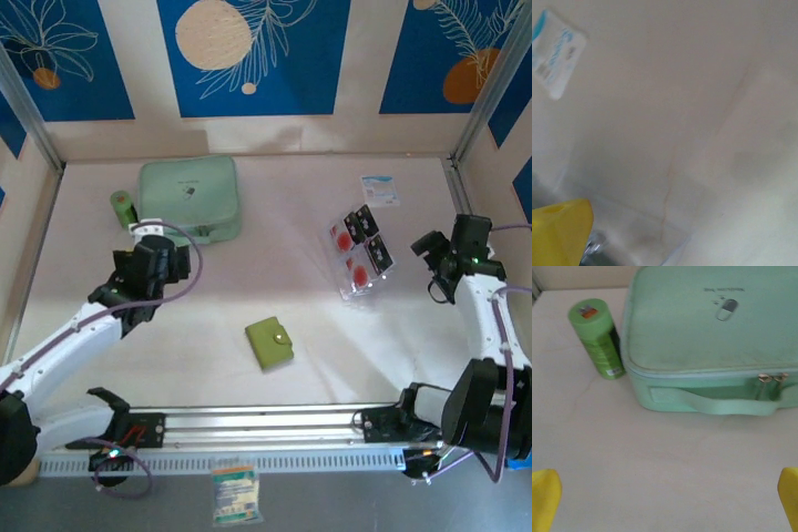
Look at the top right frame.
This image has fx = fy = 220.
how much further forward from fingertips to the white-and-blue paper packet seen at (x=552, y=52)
approx. 25.5 centimeters
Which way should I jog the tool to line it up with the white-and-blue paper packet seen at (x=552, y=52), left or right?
left
